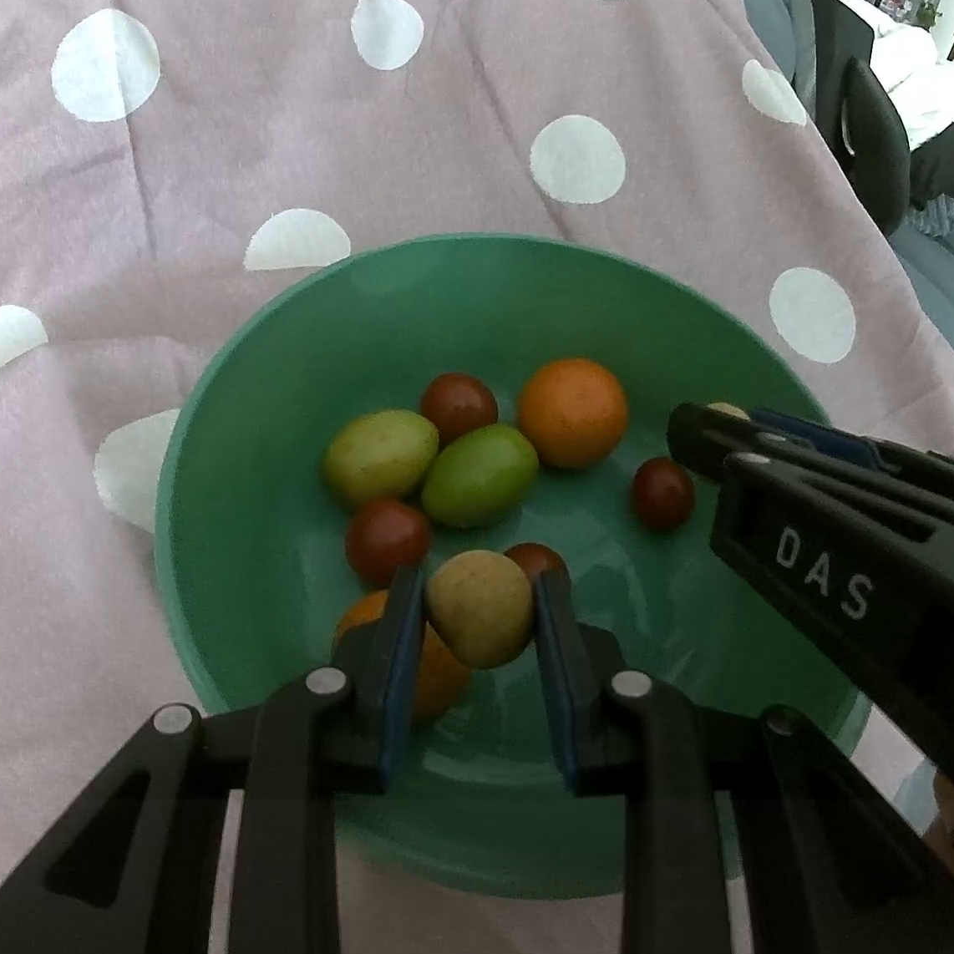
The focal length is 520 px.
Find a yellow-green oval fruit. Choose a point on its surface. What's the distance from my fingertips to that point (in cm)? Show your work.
Where the fingertips would meet: pixel (482, 592), depth ≈ 13.1 cm
Yellow-green oval fruit: pixel (381, 454), depth ≈ 17.7 cm
Ahead = object depth - fingertip depth = 17.7 - 13.1 = 4.6 cm
Right of the fingertips ≈ -3.5 cm
Down from the fingertips ≈ -3.6 cm
Total distance = sqrt(ahead^2 + right^2 + down^2) = sqrt(4.6^2 + (-3.5)^2 + (-3.6)^2) = 6.8 cm
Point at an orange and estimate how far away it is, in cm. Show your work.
Location: (573, 411)
Edge pixels: (542, 366), (605, 457)
Size in pixels = sqrt((605 - 542)^2 + (457 - 366)^2) = 111 px
Physical size ≈ 4.4 cm
Distance = focal length * physical size / size in pixels = 520 * 4.4 / 111 = 20.6 cm
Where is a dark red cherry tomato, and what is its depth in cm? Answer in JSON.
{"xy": [458, 404], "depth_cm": 20.1}
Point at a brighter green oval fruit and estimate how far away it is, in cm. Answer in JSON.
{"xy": [478, 474], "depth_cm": 17.9}
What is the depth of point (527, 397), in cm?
20.1
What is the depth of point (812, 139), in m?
0.277
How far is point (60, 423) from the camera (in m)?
0.167
